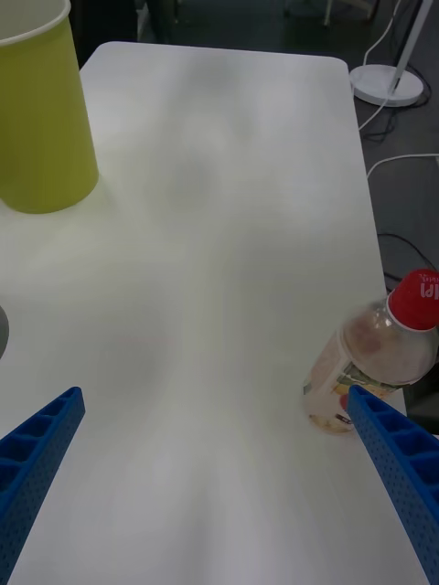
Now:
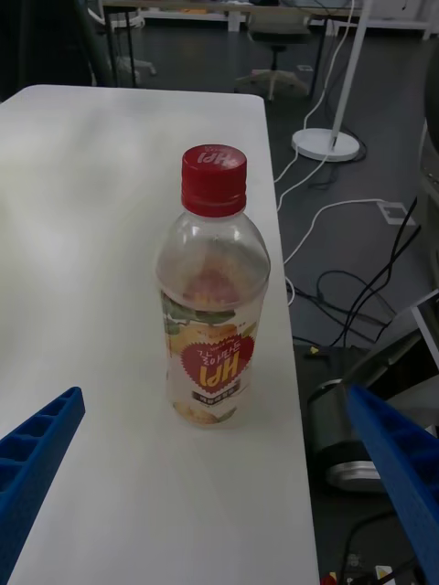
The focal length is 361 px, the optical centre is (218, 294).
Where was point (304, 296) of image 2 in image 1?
hidden
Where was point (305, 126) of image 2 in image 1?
[365, 62]
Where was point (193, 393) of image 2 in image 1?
[337, 415]
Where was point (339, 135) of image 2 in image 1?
[403, 75]
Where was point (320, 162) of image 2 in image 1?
[378, 107]
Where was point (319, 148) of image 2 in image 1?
[378, 90]
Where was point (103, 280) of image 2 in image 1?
[226, 287]
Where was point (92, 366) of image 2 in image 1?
[233, 373]
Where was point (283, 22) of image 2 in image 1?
out of view
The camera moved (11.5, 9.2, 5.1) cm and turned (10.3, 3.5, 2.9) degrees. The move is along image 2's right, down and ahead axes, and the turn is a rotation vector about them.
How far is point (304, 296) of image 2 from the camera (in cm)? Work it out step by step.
Match in image 1: hidden, so can't triangulate
Depth ≈ 146.4 cm
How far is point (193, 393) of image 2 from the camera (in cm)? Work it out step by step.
Match in image 1: (337, 415)
Lens distortion: small
With the camera's turn undone = (337, 415) rotated by (-10.3, -3.5, -2.9) degrees = (329, 483)
Parallax in x = 329 − 193 = 136 px
Pixels from centre = 329 − 218 = 111 px
Depth = (focal length × move right − pixels from centre × move ahead) ÷ parallax = (361 × 11.5 − 111 × 5.1) ÷ 136 = (4151.5 − 566.1) ÷ 136 = 3585.4 ÷ 136 = 26.4 cm
